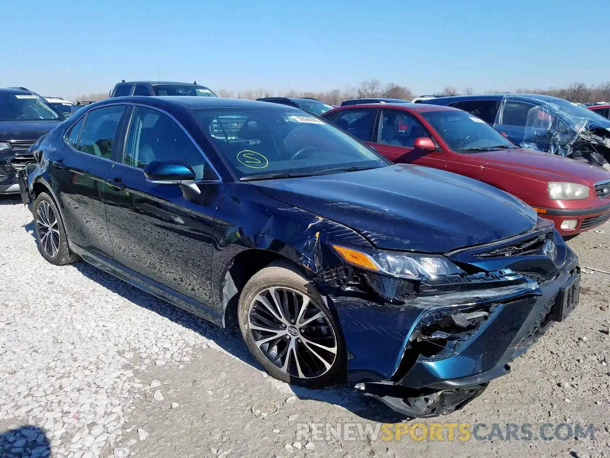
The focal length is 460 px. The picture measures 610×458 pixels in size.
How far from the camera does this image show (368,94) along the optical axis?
49.0 m

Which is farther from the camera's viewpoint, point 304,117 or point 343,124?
point 343,124

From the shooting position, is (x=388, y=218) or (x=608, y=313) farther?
(x=608, y=313)

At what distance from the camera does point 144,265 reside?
342 cm

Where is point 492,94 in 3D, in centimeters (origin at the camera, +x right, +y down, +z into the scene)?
(335, -239, 829)

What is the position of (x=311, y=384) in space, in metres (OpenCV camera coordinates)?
(0.04, 0.86, 2.59)

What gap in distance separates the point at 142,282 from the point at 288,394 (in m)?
1.48

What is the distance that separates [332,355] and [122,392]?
1.26 metres

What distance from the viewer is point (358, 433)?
237 centimetres

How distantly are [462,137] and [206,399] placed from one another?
455 cm

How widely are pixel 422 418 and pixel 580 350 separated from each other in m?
1.43

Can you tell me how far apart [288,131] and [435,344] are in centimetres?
200

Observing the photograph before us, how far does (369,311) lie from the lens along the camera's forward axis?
2.22 m

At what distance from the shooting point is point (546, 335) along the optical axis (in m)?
3.27

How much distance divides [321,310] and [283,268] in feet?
1.02

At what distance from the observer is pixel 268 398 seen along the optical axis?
8.66 feet

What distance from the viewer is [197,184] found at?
9.59 ft

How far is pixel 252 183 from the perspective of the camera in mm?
2812

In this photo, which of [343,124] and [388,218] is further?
[343,124]

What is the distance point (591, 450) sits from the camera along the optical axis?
222 centimetres

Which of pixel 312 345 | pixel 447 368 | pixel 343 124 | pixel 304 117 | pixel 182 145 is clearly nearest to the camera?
pixel 447 368

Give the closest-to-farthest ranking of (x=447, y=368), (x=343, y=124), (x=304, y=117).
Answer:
(x=447, y=368) → (x=304, y=117) → (x=343, y=124)

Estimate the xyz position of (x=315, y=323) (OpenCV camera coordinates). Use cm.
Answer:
(6, 51, 250)
